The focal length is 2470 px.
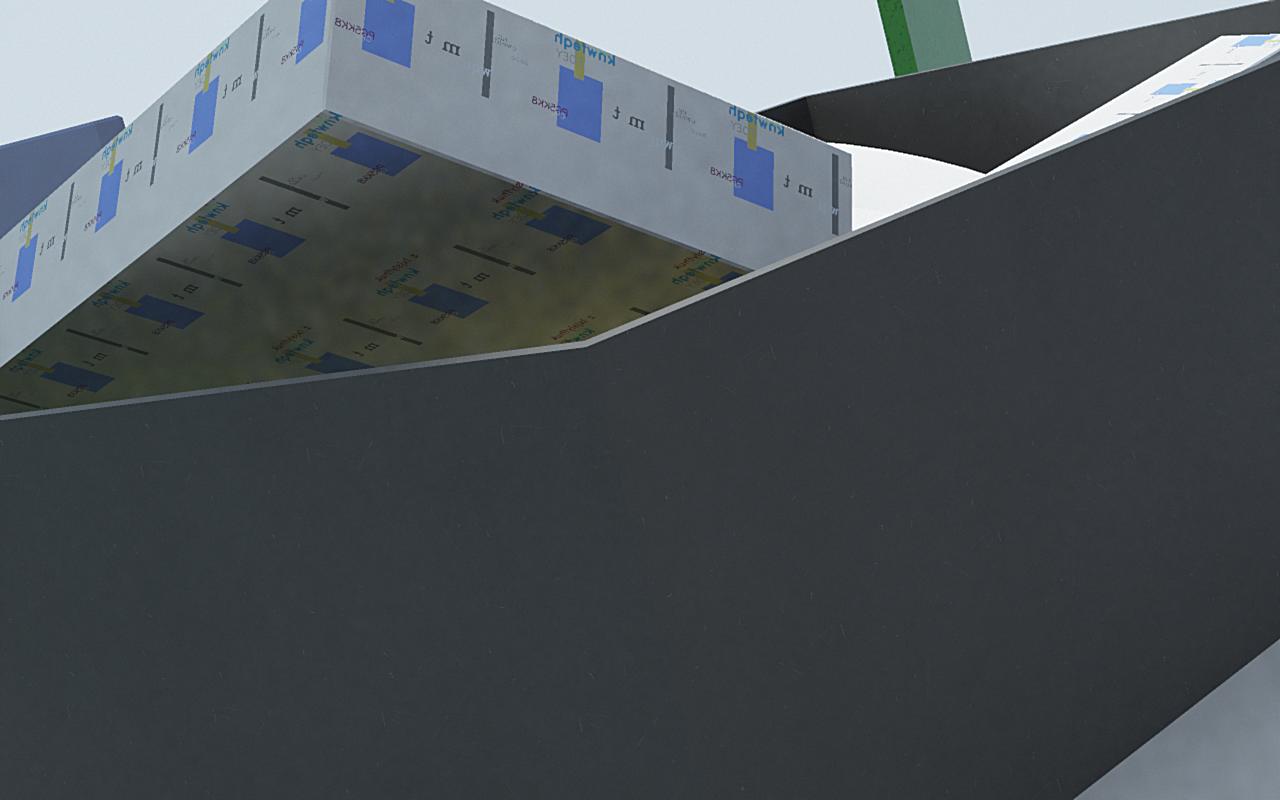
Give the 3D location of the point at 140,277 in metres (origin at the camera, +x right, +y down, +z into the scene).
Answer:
(-0.152, -0.037, 0.752)

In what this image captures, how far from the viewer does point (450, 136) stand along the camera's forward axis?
2.235 ft

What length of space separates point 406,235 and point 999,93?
518mm

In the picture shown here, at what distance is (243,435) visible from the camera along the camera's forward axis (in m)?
0.65

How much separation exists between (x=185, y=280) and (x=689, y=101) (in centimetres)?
16.3

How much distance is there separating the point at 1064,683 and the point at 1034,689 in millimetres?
15

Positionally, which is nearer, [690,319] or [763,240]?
[690,319]

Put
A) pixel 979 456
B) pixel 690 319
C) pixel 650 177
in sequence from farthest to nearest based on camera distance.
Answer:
pixel 650 177 > pixel 979 456 > pixel 690 319

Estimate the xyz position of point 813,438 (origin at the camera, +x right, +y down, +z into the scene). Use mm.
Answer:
(43, 10, 611)

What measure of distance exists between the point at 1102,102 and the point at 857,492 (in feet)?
1.84

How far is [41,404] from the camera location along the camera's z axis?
2.767ft

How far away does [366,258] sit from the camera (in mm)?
735

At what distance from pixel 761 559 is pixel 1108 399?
161mm

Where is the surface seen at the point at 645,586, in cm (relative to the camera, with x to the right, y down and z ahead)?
(0.1, 4.3, 56.5)

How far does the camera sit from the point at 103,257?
0.76 m

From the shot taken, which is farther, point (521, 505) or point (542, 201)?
point (542, 201)

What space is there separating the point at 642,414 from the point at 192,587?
0.577 feet

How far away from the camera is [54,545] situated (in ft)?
2.37

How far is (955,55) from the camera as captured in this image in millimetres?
3303

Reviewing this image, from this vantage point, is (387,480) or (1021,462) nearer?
(387,480)

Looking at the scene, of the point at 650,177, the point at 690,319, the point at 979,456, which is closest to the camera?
the point at 690,319

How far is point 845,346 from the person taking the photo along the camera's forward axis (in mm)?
623

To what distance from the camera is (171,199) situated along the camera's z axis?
730 millimetres
